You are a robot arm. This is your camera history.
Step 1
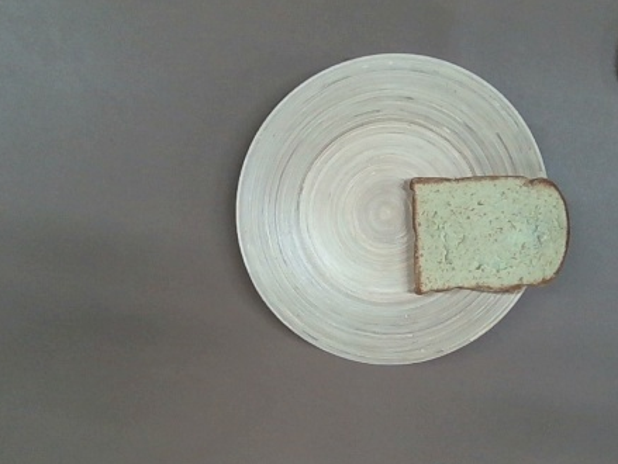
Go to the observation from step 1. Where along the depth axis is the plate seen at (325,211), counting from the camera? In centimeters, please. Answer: approx. 56.0 cm
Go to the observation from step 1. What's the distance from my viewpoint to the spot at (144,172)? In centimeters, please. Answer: approx. 57.0 cm
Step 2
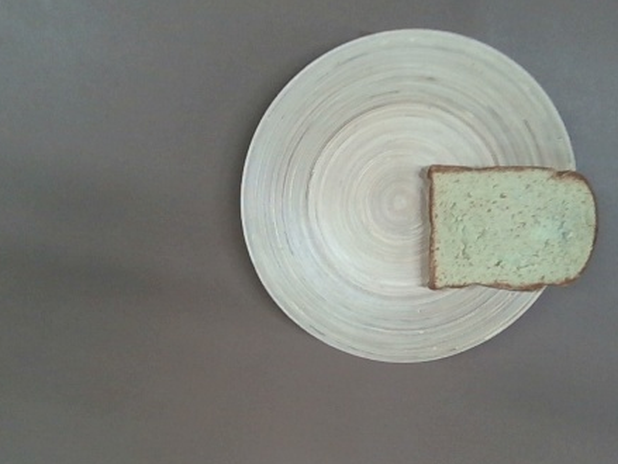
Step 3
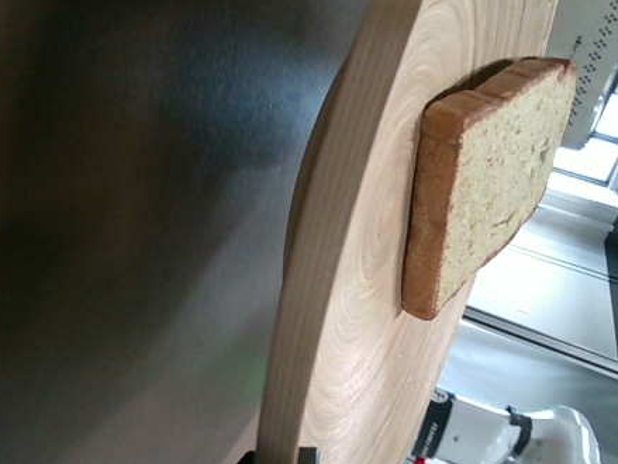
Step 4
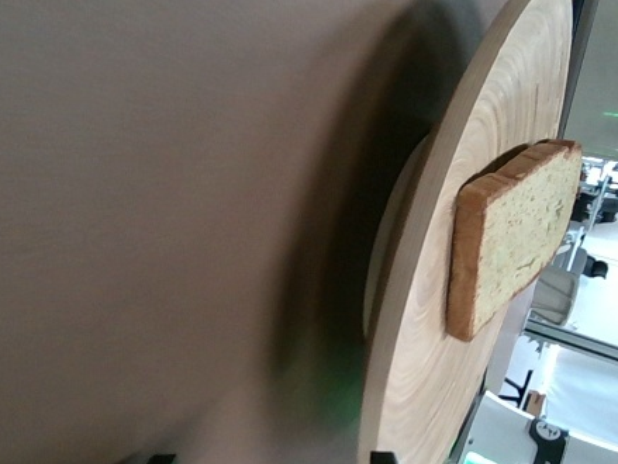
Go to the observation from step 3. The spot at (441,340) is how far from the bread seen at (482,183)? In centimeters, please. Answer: approx. 13.3 cm
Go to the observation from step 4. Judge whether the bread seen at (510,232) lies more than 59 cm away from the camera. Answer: no
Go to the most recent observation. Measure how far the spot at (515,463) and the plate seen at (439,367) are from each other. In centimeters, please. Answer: approx. 62.3 cm
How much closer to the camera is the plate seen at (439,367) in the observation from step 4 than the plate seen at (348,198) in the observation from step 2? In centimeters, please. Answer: 21.8 cm
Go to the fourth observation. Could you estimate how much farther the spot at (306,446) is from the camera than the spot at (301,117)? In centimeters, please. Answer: approx. 7.8 cm
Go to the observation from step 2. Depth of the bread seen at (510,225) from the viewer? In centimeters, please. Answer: approx. 48.8 cm
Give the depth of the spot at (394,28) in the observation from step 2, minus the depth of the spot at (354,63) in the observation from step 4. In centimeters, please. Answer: 31.0 cm
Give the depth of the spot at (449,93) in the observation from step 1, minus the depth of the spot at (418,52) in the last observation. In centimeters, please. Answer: 26.7 cm
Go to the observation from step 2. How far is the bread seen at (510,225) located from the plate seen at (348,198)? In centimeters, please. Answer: approx. 14.9 cm
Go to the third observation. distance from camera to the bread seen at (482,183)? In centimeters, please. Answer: approx. 18.0 cm
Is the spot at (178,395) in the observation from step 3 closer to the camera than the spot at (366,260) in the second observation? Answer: yes
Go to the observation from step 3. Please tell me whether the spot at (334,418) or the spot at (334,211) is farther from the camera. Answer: the spot at (334,418)
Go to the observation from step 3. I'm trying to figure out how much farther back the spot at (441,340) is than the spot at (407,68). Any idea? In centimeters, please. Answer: approx. 16.5 cm
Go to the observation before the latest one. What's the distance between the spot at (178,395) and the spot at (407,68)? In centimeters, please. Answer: approx. 15.4 cm
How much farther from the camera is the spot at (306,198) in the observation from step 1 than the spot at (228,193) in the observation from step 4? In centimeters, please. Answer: 39.7 cm
